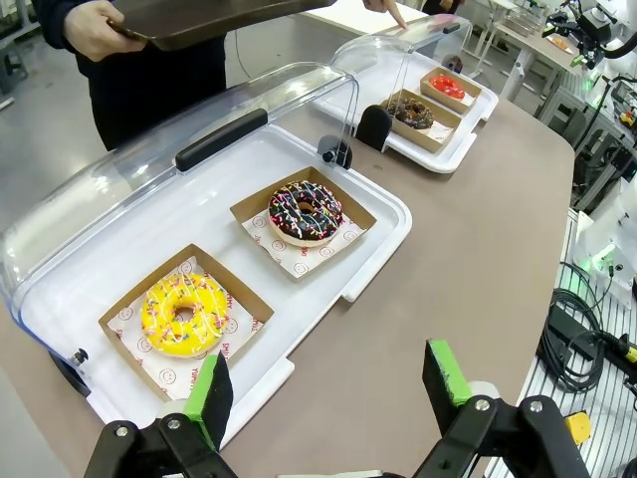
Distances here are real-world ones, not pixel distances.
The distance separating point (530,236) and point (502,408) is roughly 55.9 centimeters.
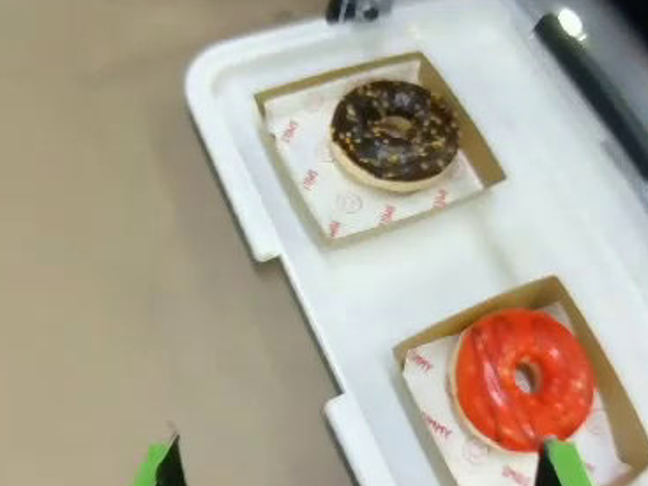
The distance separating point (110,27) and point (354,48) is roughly 20.9 centimeters.
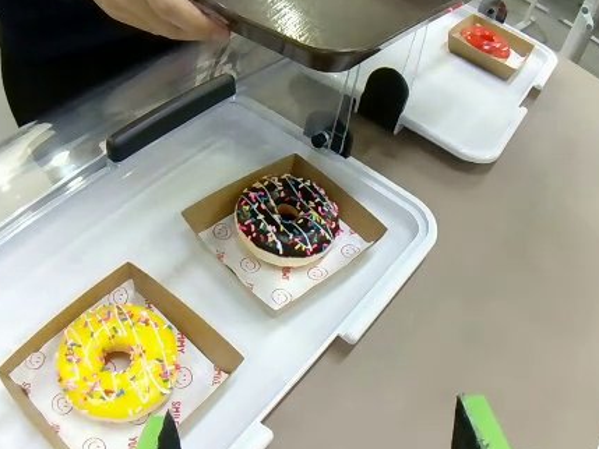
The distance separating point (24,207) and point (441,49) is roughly 71.5 centimeters.
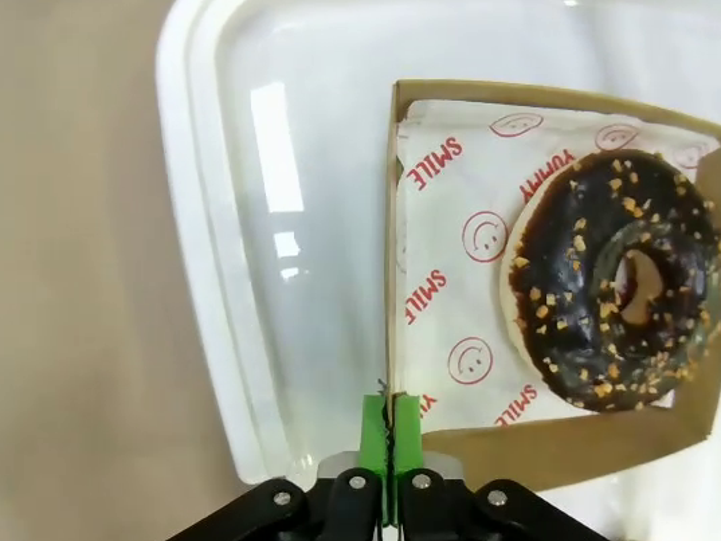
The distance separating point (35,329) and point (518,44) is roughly 22.1 centimeters.
